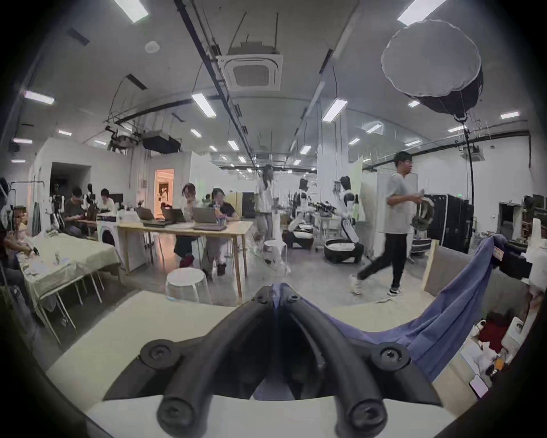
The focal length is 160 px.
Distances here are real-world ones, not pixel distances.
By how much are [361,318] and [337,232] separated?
3170mm

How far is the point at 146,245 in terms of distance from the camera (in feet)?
6.810

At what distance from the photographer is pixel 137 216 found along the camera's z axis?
1.788m

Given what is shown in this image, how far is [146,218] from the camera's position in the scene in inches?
69.00

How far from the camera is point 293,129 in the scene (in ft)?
24.149

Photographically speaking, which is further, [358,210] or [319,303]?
[358,210]

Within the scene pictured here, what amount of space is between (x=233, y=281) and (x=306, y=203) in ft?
7.256

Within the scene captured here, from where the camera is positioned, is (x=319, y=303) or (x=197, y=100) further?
(x=197, y=100)

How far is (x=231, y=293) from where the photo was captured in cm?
171.9

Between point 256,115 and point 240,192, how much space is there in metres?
3.870

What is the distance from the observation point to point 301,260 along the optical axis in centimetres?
288.1

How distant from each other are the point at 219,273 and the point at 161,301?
1339 mm

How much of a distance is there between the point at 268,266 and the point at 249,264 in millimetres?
322

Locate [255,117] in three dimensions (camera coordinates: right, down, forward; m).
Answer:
(-0.837, -4.727, 6.586)

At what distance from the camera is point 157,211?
6.190m

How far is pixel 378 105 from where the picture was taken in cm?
428.6

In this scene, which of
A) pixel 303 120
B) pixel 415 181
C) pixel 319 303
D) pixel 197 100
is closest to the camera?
pixel 319 303

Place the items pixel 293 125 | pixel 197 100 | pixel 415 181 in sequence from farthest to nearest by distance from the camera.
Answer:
pixel 293 125 → pixel 197 100 → pixel 415 181

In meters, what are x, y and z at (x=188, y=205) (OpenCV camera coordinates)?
(-1.184, -0.191, 2.055)

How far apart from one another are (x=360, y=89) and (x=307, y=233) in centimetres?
509.0

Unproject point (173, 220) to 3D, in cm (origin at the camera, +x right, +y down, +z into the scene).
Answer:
(-121.3, 1.3, 172.6)

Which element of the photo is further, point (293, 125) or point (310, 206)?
point (293, 125)

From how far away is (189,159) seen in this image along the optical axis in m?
5.857
